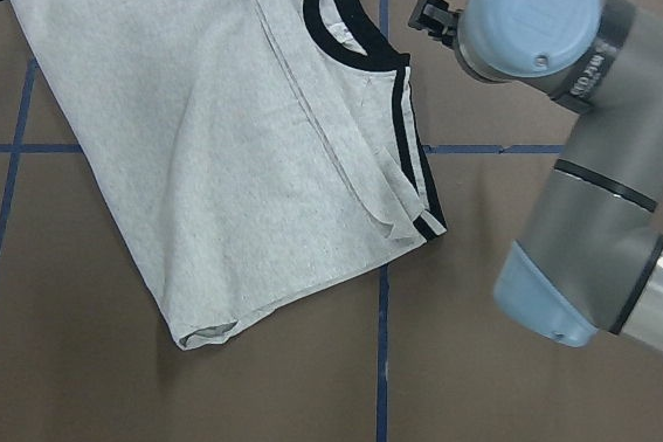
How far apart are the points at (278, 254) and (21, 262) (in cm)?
26.9
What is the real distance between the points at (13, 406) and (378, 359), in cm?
35.7
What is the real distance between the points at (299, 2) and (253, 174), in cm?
22.6
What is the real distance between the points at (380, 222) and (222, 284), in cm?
17.2
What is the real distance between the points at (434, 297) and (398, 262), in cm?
5.4
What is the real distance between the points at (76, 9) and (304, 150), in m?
0.32
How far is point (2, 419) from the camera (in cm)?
79.0
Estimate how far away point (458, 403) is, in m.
0.80
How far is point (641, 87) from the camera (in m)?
0.52
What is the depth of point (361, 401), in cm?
80.0
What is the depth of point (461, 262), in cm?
85.4
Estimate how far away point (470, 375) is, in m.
0.81
